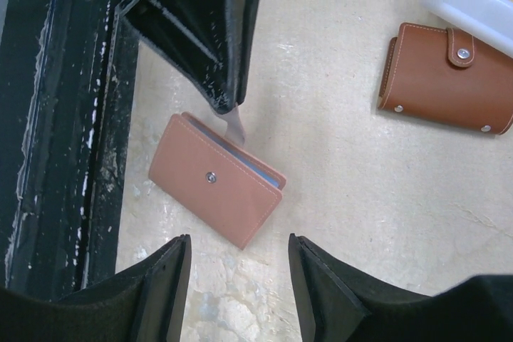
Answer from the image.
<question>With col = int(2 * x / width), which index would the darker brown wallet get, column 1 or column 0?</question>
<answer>column 1</answer>
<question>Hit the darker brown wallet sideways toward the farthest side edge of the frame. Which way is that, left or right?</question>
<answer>left</answer>
